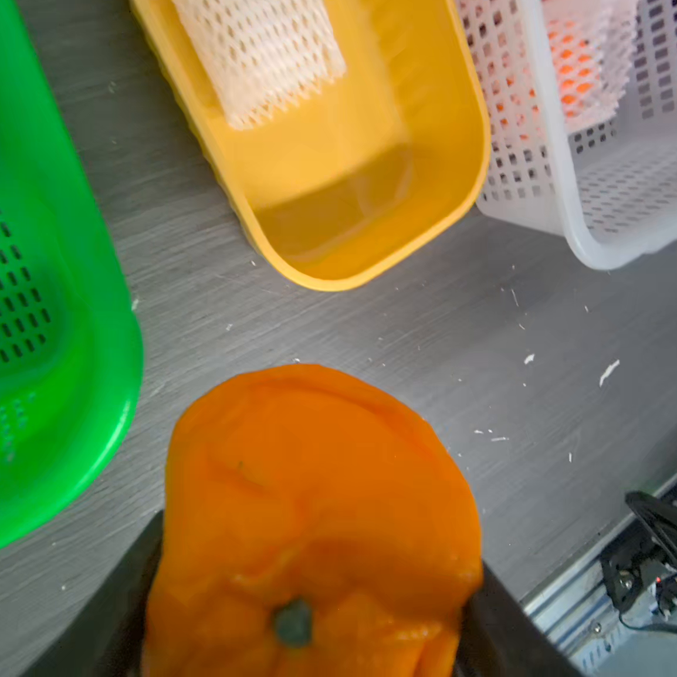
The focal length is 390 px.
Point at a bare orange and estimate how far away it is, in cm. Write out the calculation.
Position in the image: (316, 508)
Edges: (166, 520), (479, 520)
Apparent size = 479 - 166 = 313 px
True size ≈ 5.3 cm
Depth = focal length * true size / apparent size = 390 * 5.3 / 313 = 6.6 cm
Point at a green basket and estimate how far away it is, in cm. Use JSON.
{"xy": [102, 393], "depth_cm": 14.9}
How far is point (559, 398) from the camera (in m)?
0.37
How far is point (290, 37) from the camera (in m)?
0.21
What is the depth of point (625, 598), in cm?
41.5
